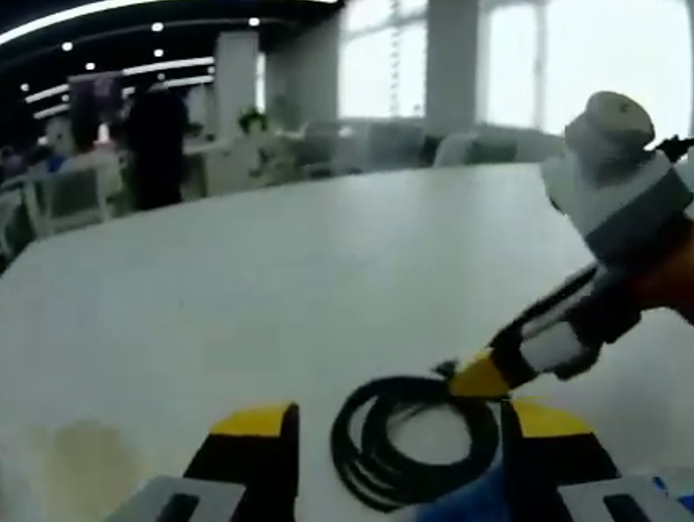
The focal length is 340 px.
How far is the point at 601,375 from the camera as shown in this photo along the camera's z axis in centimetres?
23.1

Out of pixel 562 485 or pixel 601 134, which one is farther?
pixel 601 134

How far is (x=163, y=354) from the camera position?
0.295 meters

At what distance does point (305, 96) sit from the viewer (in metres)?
5.013

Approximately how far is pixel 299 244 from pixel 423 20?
3.307 meters

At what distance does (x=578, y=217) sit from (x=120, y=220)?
0.948 metres

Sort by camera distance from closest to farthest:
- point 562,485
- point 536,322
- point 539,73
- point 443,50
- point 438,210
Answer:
point 562,485, point 536,322, point 438,210, point 539,73, point 443,50

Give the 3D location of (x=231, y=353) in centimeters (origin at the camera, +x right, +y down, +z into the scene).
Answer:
(-11.0, 8.5, 30.1)

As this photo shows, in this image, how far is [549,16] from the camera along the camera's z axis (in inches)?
66.78

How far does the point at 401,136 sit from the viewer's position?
2.435 m

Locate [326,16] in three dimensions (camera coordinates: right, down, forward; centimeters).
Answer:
(-43.2, -354.4, 410.7)

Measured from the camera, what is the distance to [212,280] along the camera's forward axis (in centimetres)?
44.0

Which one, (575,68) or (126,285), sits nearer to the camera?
(126,285)

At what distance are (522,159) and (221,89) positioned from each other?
4.531 m

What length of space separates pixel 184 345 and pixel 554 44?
2719 millimetres

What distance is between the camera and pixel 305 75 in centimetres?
490.2

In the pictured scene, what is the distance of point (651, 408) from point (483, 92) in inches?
113.07

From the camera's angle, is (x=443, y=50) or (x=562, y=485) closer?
(x=562, y=485)

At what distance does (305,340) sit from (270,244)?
0.266 meters

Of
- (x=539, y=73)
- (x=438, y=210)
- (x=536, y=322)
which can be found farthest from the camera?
(x=539, y=73)

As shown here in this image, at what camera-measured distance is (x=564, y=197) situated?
0.149 m

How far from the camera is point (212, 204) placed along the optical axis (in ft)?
2.708

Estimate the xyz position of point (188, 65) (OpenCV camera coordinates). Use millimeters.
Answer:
(-2880, -3307, 4782)
